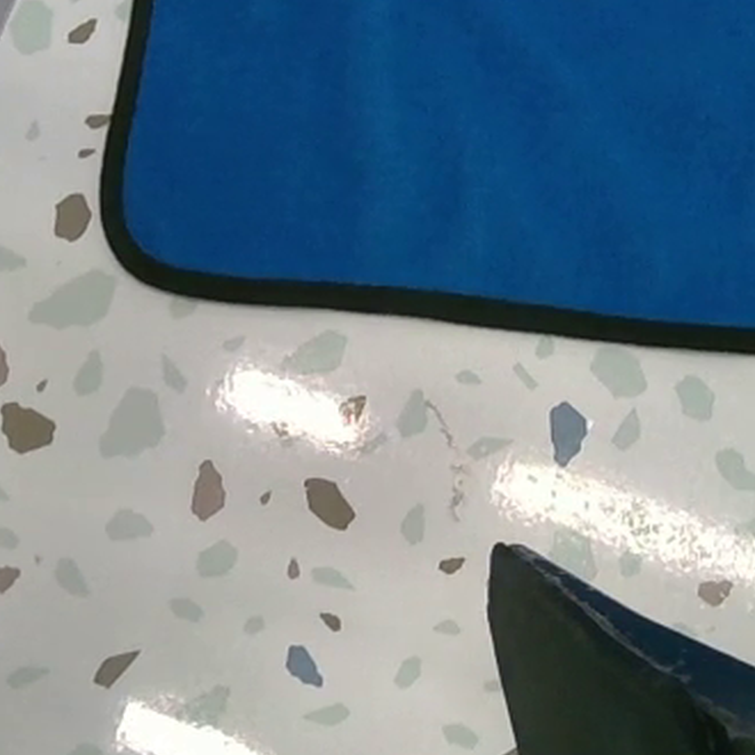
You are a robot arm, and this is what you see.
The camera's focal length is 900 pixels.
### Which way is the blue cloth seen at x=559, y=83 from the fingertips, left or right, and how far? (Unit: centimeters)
Right: 11.2 centimeters

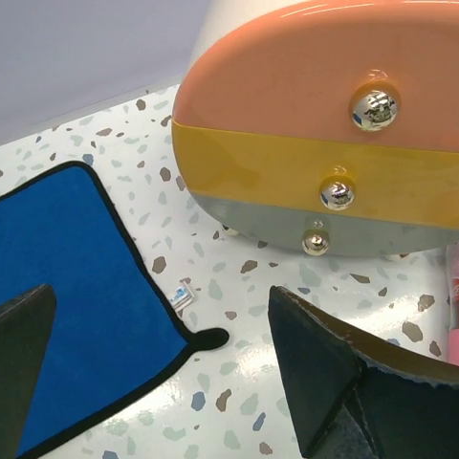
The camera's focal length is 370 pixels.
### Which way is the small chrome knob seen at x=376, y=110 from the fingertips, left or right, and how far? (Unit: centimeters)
Right: 10.1 centimeters

